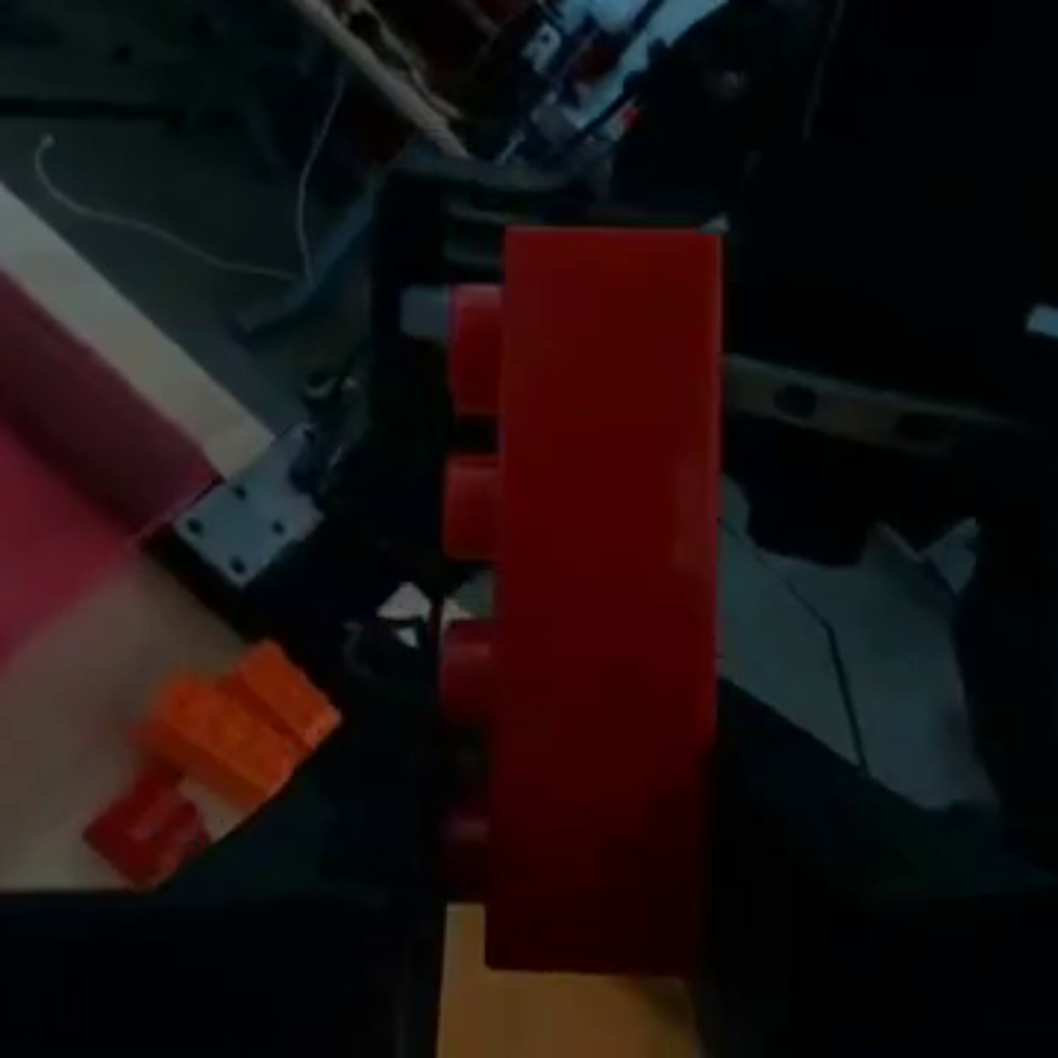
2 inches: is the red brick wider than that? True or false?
false
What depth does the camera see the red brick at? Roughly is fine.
around 3 inches
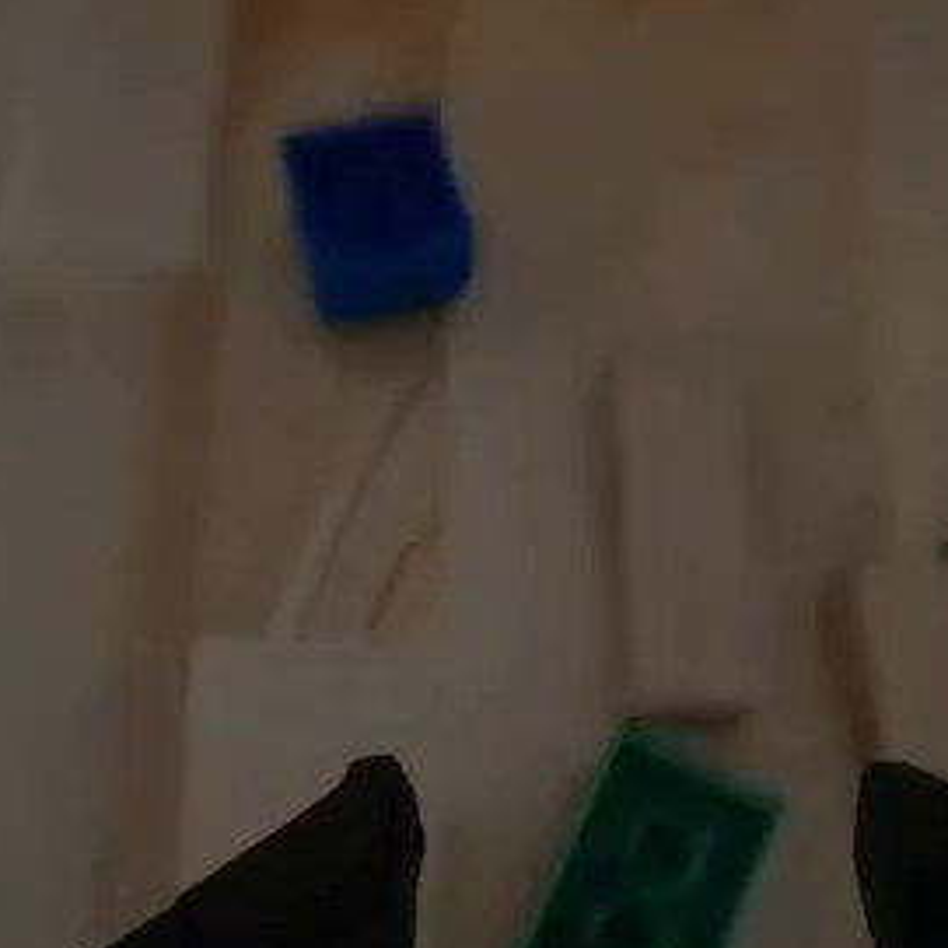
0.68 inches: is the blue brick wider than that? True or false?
true
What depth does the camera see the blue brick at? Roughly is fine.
around 9 inches
